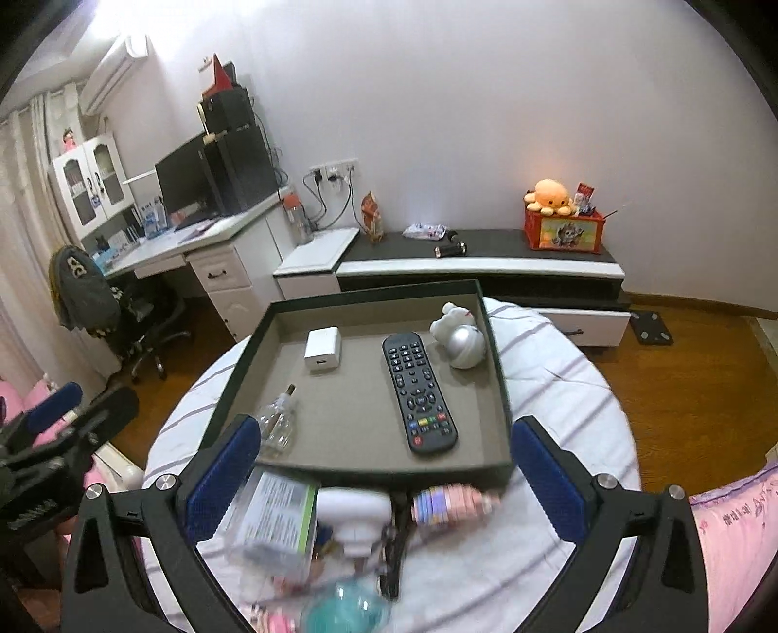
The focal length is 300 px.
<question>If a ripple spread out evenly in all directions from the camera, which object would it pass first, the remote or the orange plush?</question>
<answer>The remote</answer>
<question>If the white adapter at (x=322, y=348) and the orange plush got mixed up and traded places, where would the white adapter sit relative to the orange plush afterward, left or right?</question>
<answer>Right</answer>
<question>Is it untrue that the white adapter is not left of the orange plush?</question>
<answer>Yes</answer>
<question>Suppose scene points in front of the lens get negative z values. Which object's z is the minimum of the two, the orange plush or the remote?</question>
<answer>The orange plush</answer>
